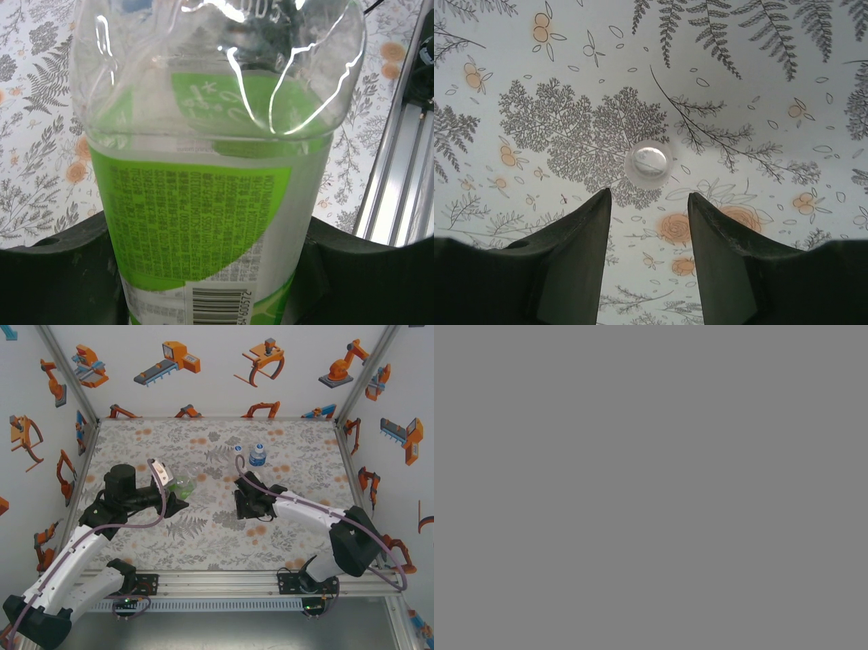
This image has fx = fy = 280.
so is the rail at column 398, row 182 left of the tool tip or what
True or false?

False

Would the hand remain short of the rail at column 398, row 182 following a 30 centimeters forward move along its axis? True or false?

False

